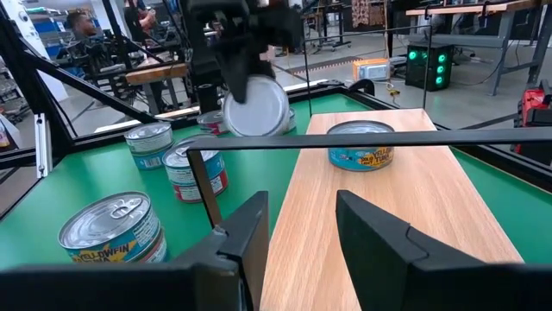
Of pixel [171, 171] and pixel [535, 214], nearest the camera position is pixel [535, 214].
The 3D distance between pixel [534, 60] and pixel [535, 214] comes to 4080 mm.
The z-distance from the camera to pixel [379, 239] is 71 mm.
Of pixel [40, 155] and pixel [159, 257], the camera is farther from pixel [40, 155].
Comparing pixel [393, 123] with pixel [534, 60], the nearer to the camera is pixel [393, 123].
From pixel [393, 123] to pixel [171, 171] it is 350 mm.
As the crow flies, pixel [159, 257] to pixel [40, 155] is 500 mm.
